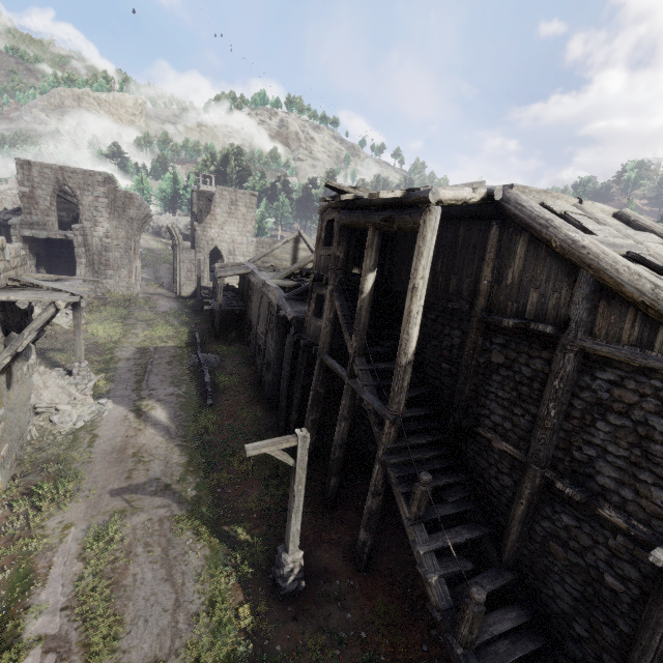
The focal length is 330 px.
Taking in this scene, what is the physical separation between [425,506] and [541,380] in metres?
3.91

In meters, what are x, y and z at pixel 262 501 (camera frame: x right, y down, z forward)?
(-2.48, 6.13, 11.93)

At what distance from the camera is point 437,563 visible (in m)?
7.45

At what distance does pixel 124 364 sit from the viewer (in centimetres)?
1975

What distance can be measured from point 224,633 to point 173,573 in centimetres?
217

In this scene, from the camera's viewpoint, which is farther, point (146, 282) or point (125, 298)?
point (146, 282)

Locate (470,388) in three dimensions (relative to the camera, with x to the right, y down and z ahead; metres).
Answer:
(3.82, 1.58, 9.09)

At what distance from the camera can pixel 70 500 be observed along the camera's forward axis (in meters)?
10.8

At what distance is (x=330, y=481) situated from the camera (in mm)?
11625

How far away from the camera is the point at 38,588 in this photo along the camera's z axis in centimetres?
834

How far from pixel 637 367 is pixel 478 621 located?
18.3 feet

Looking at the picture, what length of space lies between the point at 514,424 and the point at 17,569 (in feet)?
43.8

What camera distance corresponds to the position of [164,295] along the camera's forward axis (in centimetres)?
3294

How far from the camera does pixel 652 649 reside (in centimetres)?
550

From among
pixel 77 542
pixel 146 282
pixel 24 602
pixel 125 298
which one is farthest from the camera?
pixel 146 282

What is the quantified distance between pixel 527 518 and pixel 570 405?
9.13 ft

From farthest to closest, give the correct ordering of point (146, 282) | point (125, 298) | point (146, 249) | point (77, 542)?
point (146, 249)
point (146, 282)
point (125, 298)
point (77, 542)

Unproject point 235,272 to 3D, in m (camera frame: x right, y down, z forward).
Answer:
(-7.06, -4.31, 24.44)

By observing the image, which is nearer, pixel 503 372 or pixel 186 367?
pixel 503 372

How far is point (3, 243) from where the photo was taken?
1156 cm

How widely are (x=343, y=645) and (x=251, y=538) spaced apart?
3.90 meters

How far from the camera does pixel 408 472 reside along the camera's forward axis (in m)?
8.43
